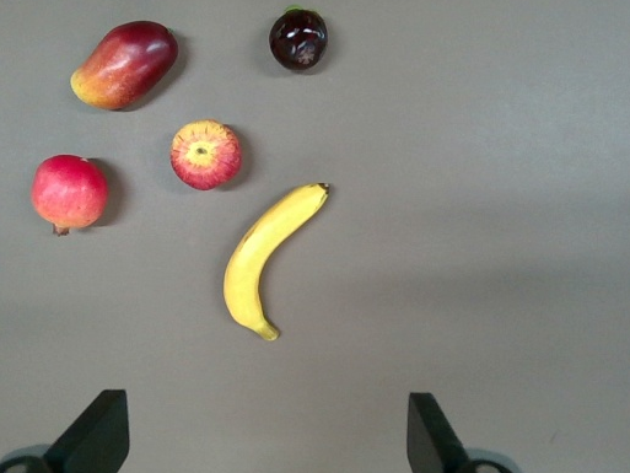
Prompt: Distance from camera to the apple near (205, 155): does it exceed 210 mm? Write 1 for yes and 0 for no.
Response: 1

Prompt: Tell me how far it is between the apple near (205, 155) and the banana near (247, 262). (in millimeters) Leave out the unit.
Response: 123

Prompt: What's the as-the-crow-flies distance from pixel (69, 253) to pixel (220, 359)? (in millimeters) Leave out the unit.
Response: 221

